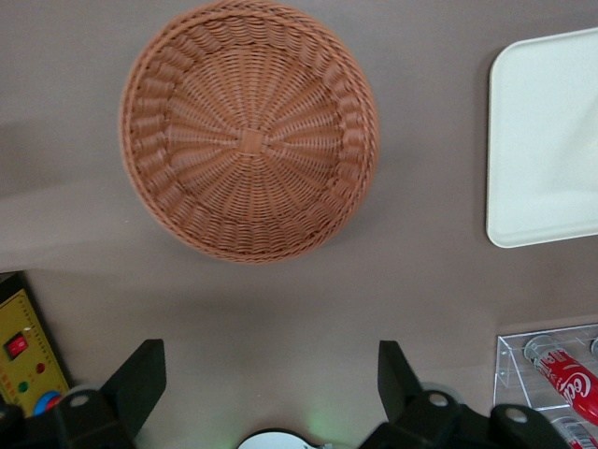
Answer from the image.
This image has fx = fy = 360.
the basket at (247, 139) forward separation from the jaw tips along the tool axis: 30.7 centimetres
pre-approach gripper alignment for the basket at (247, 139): left 5.3 centimetres, up 11.4 centimetres
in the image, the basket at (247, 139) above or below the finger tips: above
